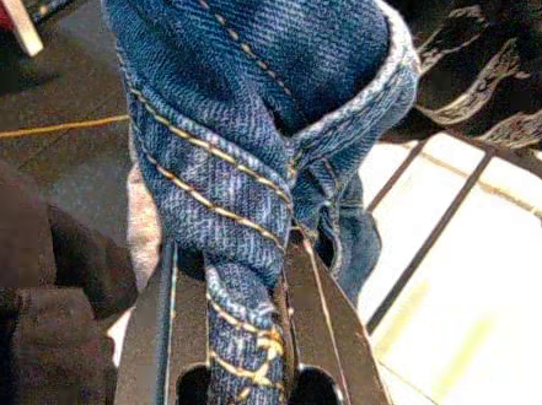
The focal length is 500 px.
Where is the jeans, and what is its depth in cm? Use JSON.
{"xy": [234, 144], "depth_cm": 7.7}
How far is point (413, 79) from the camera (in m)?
0.086
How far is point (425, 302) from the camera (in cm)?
88.4
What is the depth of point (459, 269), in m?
0.915
